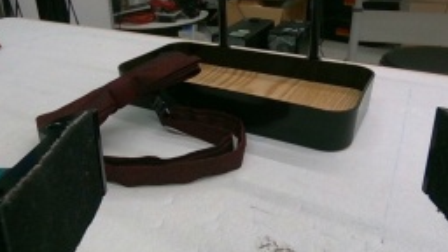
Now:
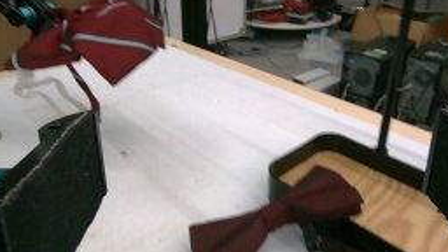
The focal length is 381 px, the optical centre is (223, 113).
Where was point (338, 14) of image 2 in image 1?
[205, 10]
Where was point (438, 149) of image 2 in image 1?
on the gripper
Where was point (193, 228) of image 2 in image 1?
[40, 118]
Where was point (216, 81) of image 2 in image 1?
[71, 36]
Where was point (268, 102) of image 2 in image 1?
[125, 43]
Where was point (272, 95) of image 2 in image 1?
[129, 38]
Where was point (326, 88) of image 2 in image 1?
hidden
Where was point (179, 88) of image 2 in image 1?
[29, 44]
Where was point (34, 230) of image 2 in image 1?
on the gripper
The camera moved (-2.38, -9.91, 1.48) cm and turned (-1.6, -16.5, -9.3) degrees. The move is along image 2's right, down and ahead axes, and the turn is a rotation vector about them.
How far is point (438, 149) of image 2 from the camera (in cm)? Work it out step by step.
In image 1: it moves with the camera, so can't triangulate
Depth ≈ 9.4 cm
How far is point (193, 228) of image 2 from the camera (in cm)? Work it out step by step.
In image 1: (40, 118)
Lens distortion: small
Corrected for the turn = (40, 118) rotated by (1.6, 16.5, 9.3) degrees = (163, 89)
Parallax in y = 89 − 228 = -139 px
Pixels from centre = 89 − 113 = -24 px
Depth = (focal length × move down − pixels from centre × move ahead) ÷ parallax = (381 × (-9.91) − (-24) × 1.48) ÷ (-139) = (-3775.71 − (-35.52)) ÷ (-139) = -3740.19 ÷ (-139) = 26.9 cm
